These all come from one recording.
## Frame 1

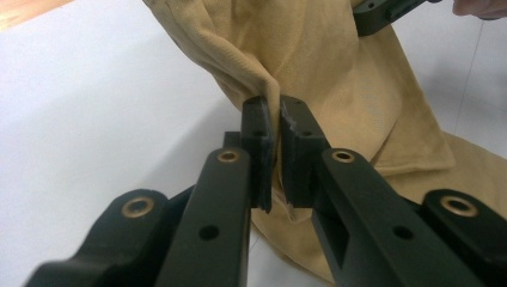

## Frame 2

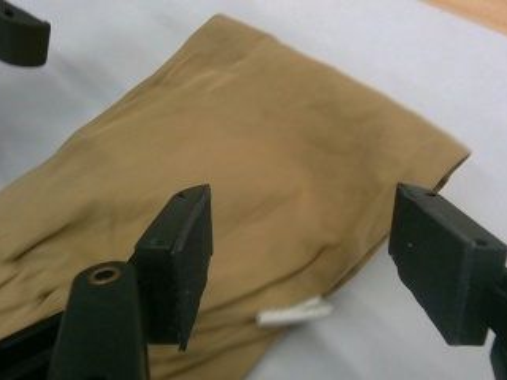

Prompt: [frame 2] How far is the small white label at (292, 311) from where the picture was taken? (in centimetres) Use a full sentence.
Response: The distance between the lens and the small white label at (292, 311) is 14.4 centimeters.

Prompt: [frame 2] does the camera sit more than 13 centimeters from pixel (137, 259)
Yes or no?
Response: No

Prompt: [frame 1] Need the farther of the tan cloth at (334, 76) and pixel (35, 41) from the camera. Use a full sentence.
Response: Of the tan cloth at (334, 76) and pixel (35, 41), the more remote from the camera is pixel (35, 41).

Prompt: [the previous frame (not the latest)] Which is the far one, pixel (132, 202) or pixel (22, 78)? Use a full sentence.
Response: Seen from the camera, of pixel (132, 202) and pixel (22, 78) the further one is pixel (22, 78).

